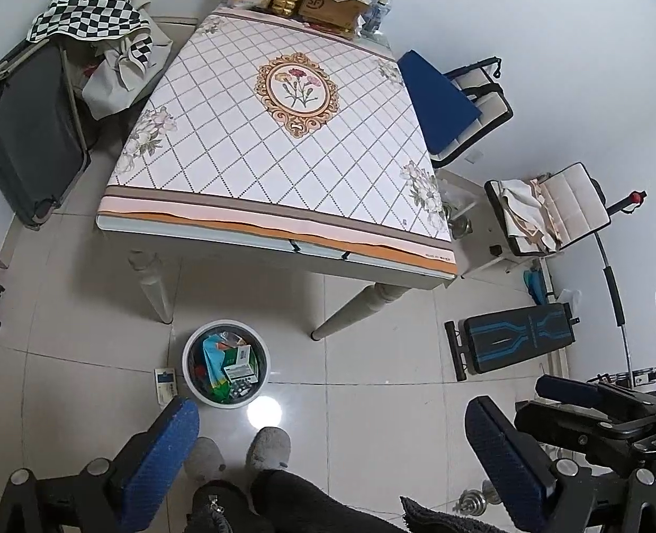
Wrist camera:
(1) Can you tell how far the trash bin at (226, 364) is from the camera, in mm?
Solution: About 840 mm.
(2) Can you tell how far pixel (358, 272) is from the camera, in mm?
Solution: About 608 mm.
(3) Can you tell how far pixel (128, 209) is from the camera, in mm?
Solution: About 436 mm.
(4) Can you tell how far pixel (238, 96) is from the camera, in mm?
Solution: About 631 mm.
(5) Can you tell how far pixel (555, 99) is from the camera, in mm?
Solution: About 1292 mm.
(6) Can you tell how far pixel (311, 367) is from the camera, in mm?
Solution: About 1178 mm.
